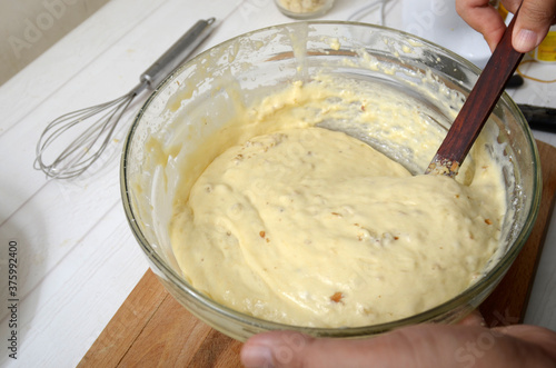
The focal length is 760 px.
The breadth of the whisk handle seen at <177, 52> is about 1.7 cm.
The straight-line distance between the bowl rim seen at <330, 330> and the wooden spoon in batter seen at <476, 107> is 19.1 cm.
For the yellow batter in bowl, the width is 21.5 cm.
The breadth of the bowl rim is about 22.9 cm.
